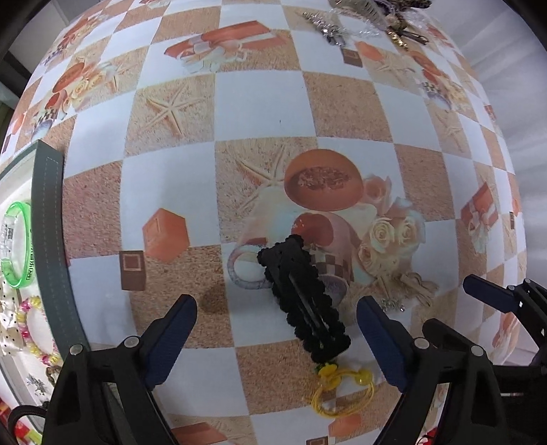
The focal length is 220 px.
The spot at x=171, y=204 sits 12.3 centimetres from the camera.
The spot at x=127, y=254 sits 11.6 centimetres from the camera.
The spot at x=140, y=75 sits 12.8 centimetres from the camera.
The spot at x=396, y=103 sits 15.4 centimetres from the camera.
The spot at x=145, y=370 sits 5.4 centimetres from the camera.
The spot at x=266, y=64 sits 14.1 centimetres from the camera.
